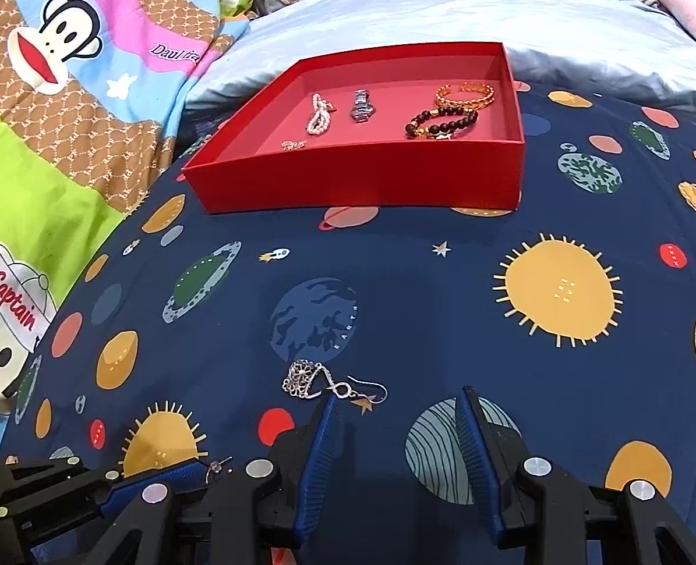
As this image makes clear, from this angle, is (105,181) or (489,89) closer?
(489,89)

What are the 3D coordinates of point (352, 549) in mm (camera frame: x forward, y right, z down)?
(117, -2, 107)

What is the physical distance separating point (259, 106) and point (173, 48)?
0.43 meters

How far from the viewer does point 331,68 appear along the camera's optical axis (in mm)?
382

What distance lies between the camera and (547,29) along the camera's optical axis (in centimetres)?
36.9

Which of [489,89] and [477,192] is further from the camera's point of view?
[489,89]

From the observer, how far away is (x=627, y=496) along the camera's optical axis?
0.05 metres

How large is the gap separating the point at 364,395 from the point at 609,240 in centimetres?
16.7

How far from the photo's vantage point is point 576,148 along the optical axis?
9.14 inches

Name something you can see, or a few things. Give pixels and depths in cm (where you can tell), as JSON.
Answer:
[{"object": "cloth", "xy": [511, 362], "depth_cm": 14.8}, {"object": "monkey-print quilt", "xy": [45, 95]}, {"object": "dark bead bracelet", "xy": [444, 127]}, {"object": "silver ring", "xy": [362, 106]}, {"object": "gold bangle", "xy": [465, 95]}]

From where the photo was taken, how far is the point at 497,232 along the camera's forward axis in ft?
0.64

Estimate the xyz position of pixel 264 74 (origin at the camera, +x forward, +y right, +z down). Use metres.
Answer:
(0.430, -0.123, -0.287)

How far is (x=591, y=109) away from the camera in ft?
0.88

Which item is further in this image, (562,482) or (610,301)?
(610,301)

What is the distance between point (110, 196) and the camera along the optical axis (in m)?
0.41

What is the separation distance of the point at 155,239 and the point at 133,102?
1.161 feet

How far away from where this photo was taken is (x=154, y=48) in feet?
1.69

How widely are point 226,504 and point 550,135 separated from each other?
12.49 inches
